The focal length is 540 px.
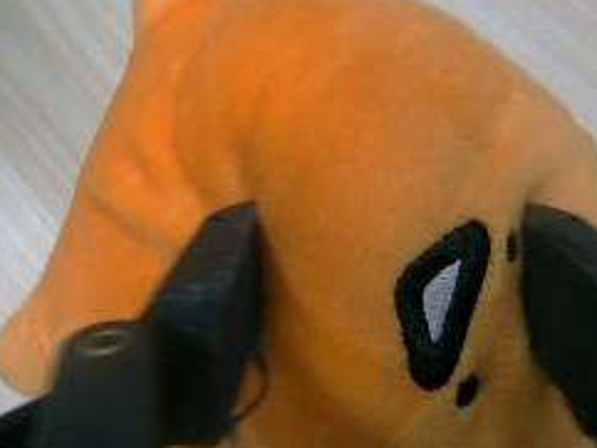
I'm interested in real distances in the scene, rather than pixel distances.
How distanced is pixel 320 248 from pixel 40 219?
0.15m

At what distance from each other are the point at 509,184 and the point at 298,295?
0.04m

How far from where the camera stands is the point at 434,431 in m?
0.09

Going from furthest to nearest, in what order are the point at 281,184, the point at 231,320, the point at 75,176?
the point at 75,176
the point at 281,184
the point at 231,320

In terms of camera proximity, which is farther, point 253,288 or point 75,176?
point 75,176

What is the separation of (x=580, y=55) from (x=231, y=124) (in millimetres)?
165

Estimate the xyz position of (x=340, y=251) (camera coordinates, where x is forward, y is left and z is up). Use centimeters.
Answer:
(9.0, -0.7, -0.4)

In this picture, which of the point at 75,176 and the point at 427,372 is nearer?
the point at 427,372

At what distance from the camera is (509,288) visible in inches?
3.59

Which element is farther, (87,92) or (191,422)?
(87,92)

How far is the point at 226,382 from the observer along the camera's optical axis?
7.5cm

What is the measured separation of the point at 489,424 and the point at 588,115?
0.15 meters

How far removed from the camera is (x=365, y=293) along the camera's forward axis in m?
0.09

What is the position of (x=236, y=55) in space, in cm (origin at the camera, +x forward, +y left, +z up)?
(12.5, 1.4, 3.9)

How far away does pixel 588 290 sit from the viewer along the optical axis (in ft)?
0.23

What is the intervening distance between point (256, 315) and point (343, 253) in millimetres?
18

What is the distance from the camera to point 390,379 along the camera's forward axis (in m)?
0.09

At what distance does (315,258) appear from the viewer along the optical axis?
9.1 centimetres

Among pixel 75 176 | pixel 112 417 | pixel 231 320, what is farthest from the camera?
pixel 75 176

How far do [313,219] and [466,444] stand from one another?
0.05 m

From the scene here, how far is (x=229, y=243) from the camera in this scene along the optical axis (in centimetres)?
8.6

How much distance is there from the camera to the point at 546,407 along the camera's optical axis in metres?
0.09

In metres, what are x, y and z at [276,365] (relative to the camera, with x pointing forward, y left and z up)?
(0.096, 0.004, -0.025)
